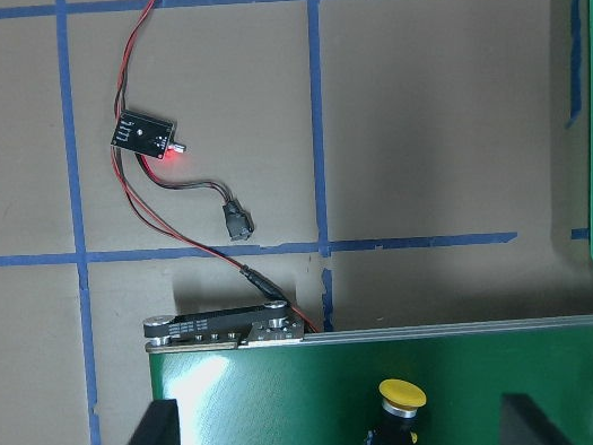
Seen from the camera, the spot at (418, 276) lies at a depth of 51.0 centimetres.
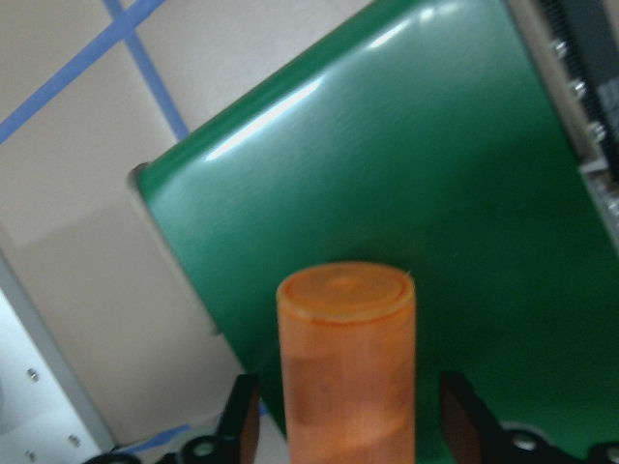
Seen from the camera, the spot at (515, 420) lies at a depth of 11.9 centimetres.
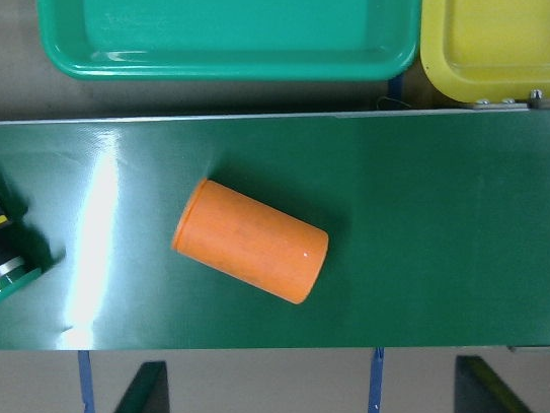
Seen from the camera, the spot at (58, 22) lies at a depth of 31.1 centimetres.
